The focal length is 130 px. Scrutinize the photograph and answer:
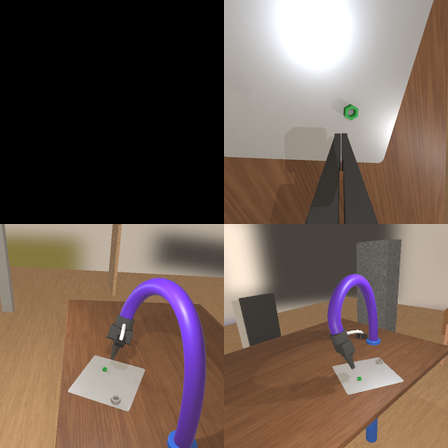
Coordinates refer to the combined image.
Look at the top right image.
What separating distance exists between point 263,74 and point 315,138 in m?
0.107

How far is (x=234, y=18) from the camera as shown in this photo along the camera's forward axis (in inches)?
5.45

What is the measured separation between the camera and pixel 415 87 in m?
0.195

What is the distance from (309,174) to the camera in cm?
20.4

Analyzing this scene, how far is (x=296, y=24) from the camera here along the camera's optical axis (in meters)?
0.148

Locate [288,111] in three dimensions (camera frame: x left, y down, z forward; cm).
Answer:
(6.3, 0.0, 17.2)

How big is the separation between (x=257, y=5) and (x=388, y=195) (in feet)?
1.175

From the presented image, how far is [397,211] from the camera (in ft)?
0.872

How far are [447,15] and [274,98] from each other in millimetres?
271

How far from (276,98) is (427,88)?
0.233 meters

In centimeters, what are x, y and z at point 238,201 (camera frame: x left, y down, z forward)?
(14.3, 13.2, 19.4)

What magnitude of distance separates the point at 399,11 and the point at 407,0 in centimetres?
1.6

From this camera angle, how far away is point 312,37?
0.154 metres

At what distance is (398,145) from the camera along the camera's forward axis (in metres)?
0.219

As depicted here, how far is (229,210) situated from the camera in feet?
0.642

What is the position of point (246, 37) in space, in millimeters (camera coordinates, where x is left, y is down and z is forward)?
(98, -82, 144)

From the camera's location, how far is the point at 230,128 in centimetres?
16.6

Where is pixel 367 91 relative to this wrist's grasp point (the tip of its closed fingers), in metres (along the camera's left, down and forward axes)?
(-0.042, -0.060, 0.047)

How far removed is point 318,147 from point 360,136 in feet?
0.227
